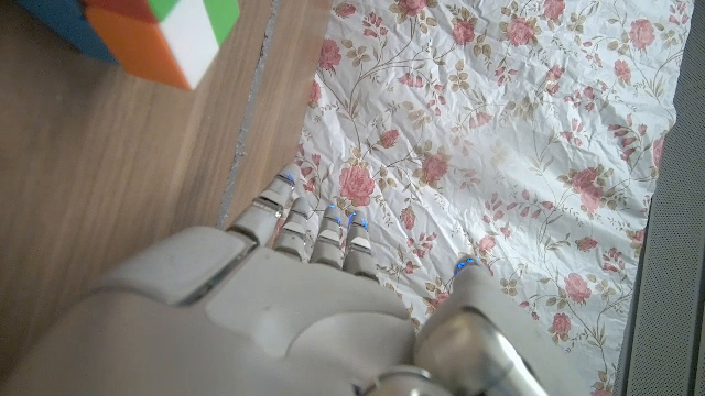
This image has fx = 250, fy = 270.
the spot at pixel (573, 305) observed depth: 55.7 cm
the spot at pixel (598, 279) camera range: 56.8 cm
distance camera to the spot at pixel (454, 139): 53.8 cm
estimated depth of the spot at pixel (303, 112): 50.4 cm
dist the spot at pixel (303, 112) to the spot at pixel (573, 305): 71.4 cm
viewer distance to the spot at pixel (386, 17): 53.3 cm
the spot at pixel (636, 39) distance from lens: 56.5 cm
